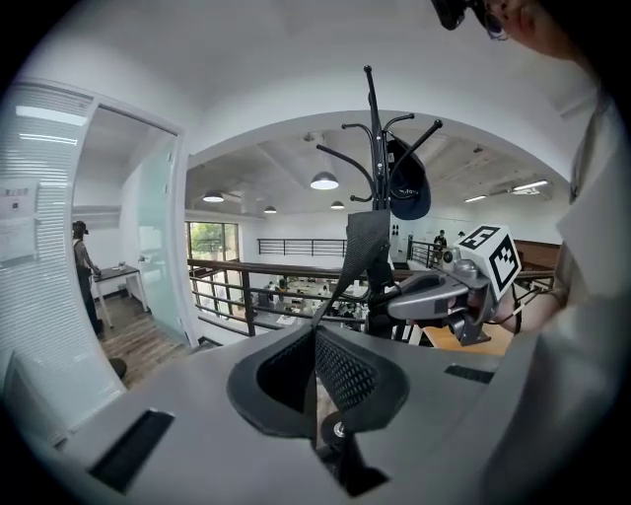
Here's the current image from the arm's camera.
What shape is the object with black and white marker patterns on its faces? Roughly a cube
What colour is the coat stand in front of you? The coat stand is black.
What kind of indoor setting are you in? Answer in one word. Office
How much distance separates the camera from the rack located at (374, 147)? 0.38 metres
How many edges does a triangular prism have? Nine edges
